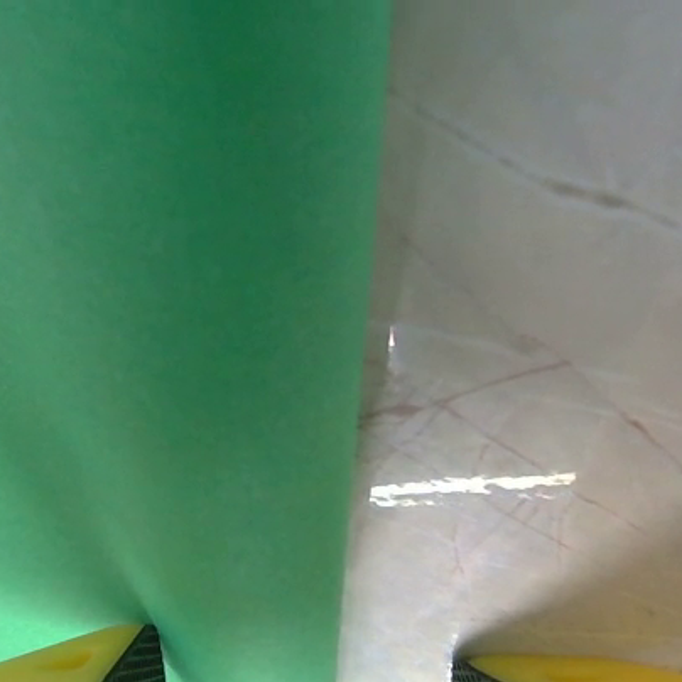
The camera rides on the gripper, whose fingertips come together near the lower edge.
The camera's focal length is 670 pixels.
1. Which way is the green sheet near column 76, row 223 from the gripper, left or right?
Left
